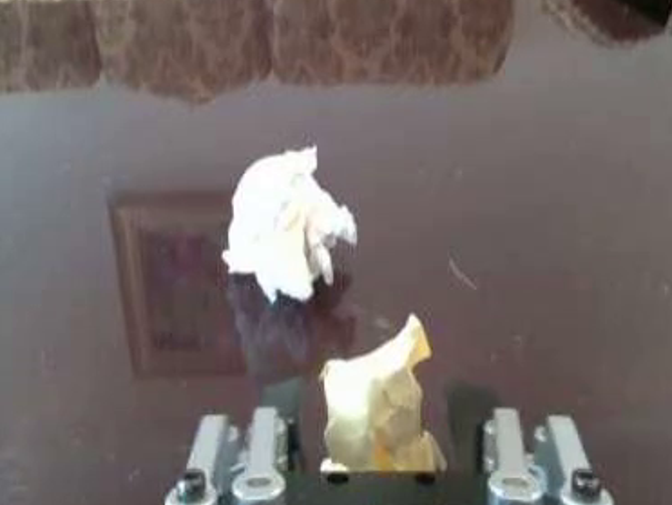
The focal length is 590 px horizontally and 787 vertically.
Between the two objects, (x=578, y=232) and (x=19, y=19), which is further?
(x=19, y=19)

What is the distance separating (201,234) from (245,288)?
0.187 ft

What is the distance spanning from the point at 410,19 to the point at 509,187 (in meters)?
0.354

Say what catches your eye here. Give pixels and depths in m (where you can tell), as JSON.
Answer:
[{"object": "yellowish scrap", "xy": [377, 399]}, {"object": "crumpled white paper wad", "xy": [288, 227], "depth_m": 0.303}]

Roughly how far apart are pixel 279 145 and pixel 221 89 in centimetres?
12.3

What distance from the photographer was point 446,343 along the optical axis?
30.3cm

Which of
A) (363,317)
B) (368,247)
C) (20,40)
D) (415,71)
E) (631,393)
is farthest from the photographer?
(20,40)

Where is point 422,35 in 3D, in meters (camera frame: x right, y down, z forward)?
(0.101, -0.189, 0.673)

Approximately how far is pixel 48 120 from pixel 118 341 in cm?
27.1

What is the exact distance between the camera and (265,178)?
306 millimetres

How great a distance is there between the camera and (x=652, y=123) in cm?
50.0

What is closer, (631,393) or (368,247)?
(631,393)

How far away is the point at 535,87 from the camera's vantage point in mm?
561

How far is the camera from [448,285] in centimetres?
33.8

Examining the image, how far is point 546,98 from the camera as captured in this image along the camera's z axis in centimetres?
54.1

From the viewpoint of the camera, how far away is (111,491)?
239 mm

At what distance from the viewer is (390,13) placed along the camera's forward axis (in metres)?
0.739

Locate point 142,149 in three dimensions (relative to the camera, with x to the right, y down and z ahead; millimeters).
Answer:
(-153, -62, 465)
